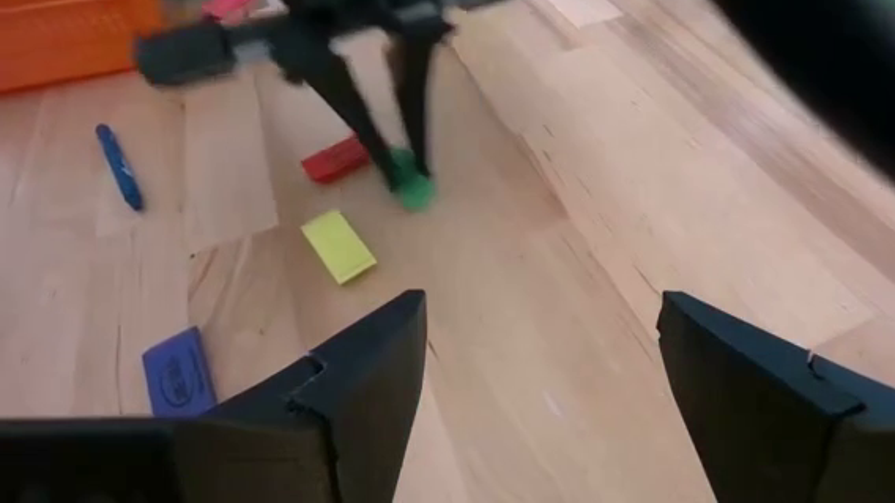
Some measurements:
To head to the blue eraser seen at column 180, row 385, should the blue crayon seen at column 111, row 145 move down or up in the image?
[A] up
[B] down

B

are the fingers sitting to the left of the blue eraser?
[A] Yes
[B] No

B

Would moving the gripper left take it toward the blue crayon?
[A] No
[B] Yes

B

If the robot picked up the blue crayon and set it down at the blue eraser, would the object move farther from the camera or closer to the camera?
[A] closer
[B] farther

A

